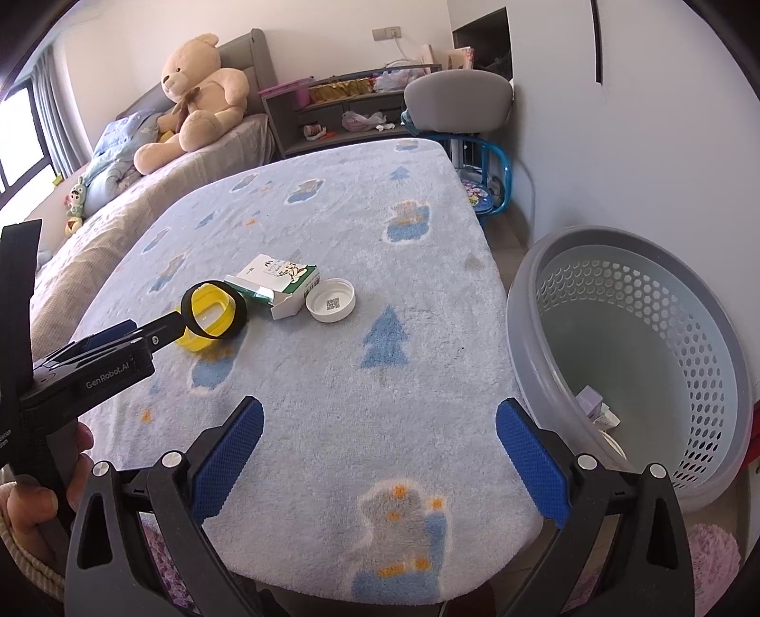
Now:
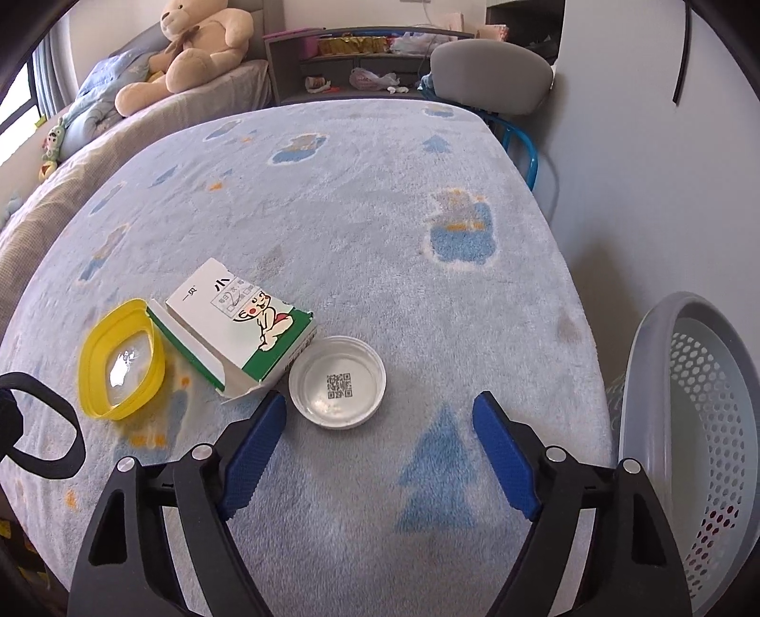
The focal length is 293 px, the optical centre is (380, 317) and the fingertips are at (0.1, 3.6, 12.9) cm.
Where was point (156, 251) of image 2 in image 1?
[216, 264]
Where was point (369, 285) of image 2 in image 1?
[350, 259]
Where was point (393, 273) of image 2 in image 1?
[364, 252]
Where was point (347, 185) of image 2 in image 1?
[338, 211]
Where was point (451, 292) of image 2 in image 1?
[397, 255]
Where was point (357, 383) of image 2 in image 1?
[342, 301]
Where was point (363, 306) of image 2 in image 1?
[346, 269]
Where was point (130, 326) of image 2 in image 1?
[206, 301]
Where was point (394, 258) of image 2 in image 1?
[365, 244]
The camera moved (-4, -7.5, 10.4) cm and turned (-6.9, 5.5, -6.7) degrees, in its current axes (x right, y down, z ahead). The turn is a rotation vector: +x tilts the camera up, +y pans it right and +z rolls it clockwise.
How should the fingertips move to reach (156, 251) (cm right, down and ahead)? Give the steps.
In image 1: (216, 264)
Lens distortion: significant, but it mostly cancels in the depth
With the camera's turn undone = (216, 264) rotated by (6.9, -5.5, 6.7) degrees = (181, 199)
Disparity in y = 199 - 251 = -52 px
Pixels from centre = 199 - 317 = -118 px
Depth = (focal length * move down - pixels from centre * move ahead) / disparity = (293 * (-7.5) - (-118) * 10.4) / (-52) = (-2197.5 - (-1227.2)) / (-52) = -970.3 / (-52) = 18.7 cm
Right of the camera ≈ -18.7 cm
Down from the camera ≈ -5.5 cm
Offset = (right, down, depth) - fingertips = (-18.7, -5.5, 18.7) - (0.1, 3.6, 12.9) = (-18.8, -9.1, 5.8) cm
Between the fingers? no
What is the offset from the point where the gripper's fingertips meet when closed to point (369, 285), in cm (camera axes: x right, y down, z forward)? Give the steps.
In image 1: (350, 259)
Lens distortion: small
With the camera's turn undone = (350, 259) rotated by (6.9, -5.5, 6.7) degrees = (329, 215)
Disparity in y = 215 - 285 = -70 px
Pixels from centre = 215 - 317 = -102 px
Depth = (focal length * move down - pixels from centre * move ahead) / disparity = (293 * (-7.5) - (-102) * 10.4) / (-70) = (-2197.5 - (-1060.8)) / (-70) = -1136.7 / (-70) = 16.2 cm
Right of the camera = (x - centre x) * depth / focal length = (369 - 380) * 16.2 / 293 = -0.6 cm
Down from the camera = (y - centre y) * depth / focal length = (285 - 317) * 16.2 / 293 = -1.8 cm
Offset = (right, down, depth) - fingertips = (-0.6, -1.8, 16.2) - (0.1, 3.6, 12.9) = (-0.7, -5.4, 3.3) cm
Between the fingers? no
